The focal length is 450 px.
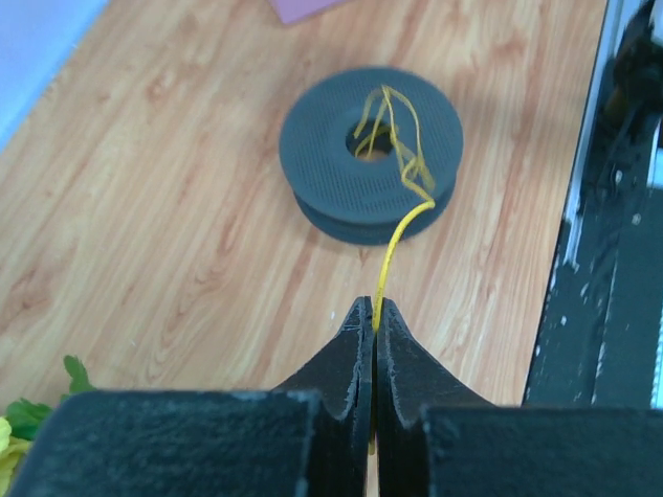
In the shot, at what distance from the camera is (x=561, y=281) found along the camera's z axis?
1.538 feet

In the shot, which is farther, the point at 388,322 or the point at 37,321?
the point at 37,321

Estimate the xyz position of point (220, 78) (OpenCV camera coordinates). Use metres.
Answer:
(-0.149, -0.231, 0.635)

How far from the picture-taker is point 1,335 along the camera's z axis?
539 mm

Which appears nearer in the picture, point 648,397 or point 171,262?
point 648,397

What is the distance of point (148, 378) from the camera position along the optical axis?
49.7 cm

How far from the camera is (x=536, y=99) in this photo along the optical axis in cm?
55.9

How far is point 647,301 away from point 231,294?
45.0cm

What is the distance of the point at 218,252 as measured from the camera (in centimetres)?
54.0

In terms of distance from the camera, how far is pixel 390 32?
628mm

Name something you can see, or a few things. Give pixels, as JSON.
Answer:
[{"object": "thin yellow cable", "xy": [390, 246]}]

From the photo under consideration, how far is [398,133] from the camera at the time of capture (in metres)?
0.490

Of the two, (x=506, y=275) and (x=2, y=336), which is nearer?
(x=506, y=275)

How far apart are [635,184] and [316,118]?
1.226 feet

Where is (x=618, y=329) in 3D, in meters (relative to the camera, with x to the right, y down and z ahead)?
(0.298, 0.084, 0.438)

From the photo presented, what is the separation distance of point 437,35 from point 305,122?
0.260 metres

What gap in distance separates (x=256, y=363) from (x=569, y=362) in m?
0.324

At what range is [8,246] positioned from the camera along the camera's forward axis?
58.0 centimetres
